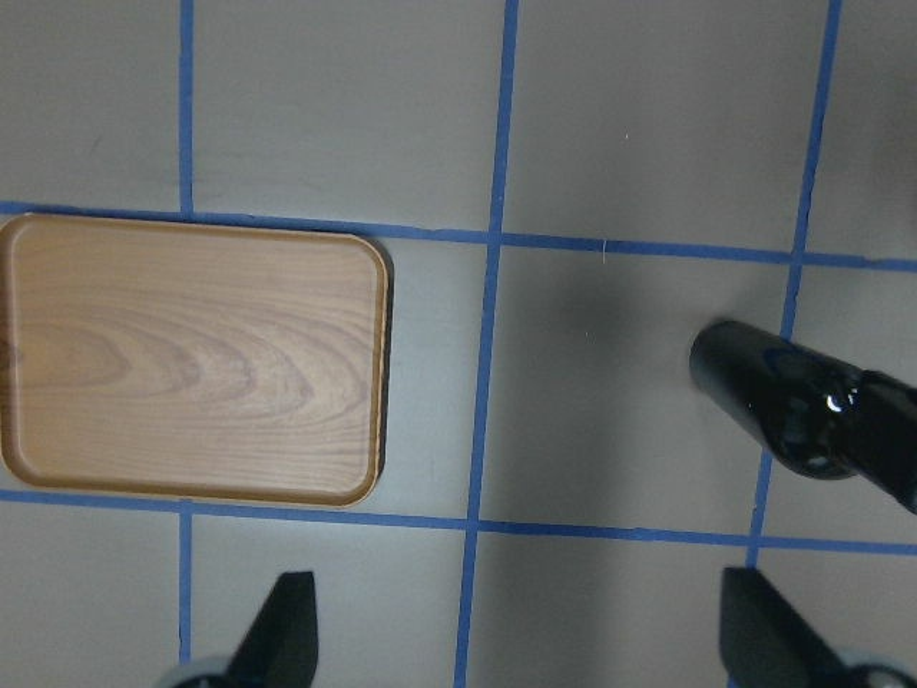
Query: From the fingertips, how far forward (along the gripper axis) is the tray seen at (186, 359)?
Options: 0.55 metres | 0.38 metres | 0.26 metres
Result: 0.38 metres
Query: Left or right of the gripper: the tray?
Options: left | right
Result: left
